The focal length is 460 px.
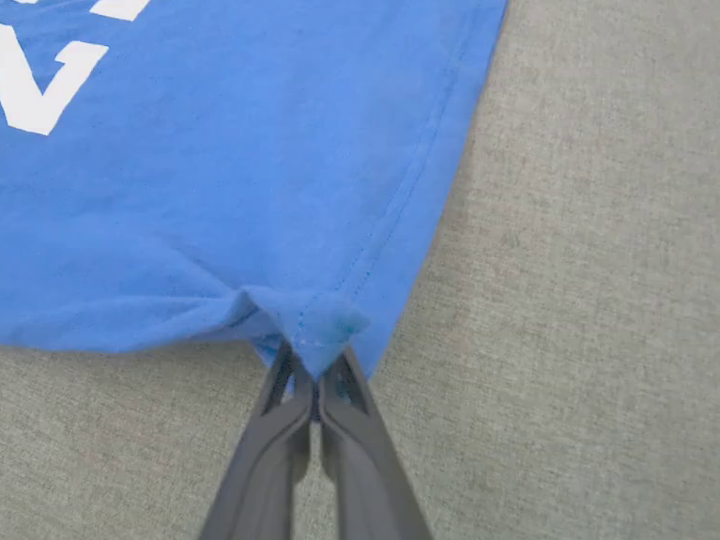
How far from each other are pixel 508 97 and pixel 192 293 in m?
0.161

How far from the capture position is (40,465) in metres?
0.156

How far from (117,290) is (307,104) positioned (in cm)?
11.1

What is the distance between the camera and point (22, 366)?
165 millimetres

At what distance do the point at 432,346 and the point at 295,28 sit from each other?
16.9 centimetres

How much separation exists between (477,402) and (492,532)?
40 mm

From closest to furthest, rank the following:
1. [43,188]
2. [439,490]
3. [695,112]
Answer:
[439,490], [43,188], [695,112]

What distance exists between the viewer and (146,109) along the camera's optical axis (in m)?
0.202

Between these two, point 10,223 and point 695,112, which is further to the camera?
point 695,112

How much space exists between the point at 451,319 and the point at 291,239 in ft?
0.216

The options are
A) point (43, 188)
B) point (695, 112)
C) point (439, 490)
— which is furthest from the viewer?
point (695, 112)

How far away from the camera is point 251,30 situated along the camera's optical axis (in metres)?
0.227

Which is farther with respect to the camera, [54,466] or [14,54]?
[14,54]

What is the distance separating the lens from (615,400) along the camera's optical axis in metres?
0.160

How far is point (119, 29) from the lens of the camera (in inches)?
8.93

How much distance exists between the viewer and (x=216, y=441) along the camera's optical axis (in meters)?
0.157

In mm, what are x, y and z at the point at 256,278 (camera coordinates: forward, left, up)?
(164, 37, -3)

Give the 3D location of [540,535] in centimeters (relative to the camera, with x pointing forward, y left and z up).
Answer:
(14.7, -5.6, -8.4)

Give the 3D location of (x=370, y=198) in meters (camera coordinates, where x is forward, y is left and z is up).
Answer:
(0.181, -0.004, 0.028)

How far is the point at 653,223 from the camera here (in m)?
0.188

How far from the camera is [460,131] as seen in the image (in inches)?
8.00

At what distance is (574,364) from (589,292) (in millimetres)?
28

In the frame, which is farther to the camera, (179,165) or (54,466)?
(179,165)
